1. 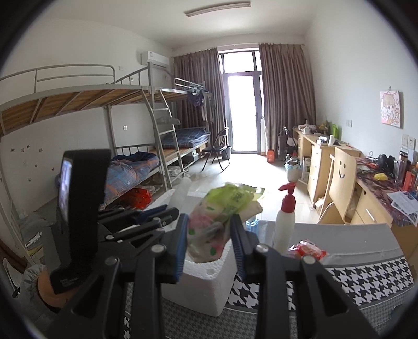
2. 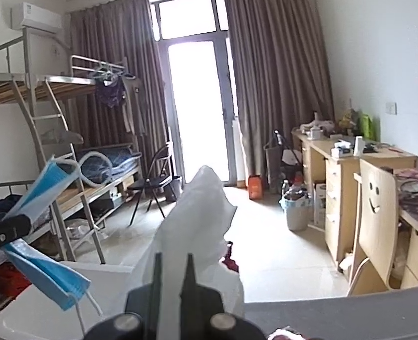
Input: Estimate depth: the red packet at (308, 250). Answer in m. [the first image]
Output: 0.29 metres.
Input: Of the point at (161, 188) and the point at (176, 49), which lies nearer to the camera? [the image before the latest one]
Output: The point at (161, 188).
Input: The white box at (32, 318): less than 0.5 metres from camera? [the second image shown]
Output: Yes.
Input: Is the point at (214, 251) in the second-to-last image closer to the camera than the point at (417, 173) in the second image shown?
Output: Yes.
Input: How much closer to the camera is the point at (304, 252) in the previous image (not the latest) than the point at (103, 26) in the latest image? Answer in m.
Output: 3.32 metres.
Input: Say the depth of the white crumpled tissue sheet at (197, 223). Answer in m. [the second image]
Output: 0.13 metres.
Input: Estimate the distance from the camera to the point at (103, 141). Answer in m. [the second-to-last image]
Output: 2.06 metres.
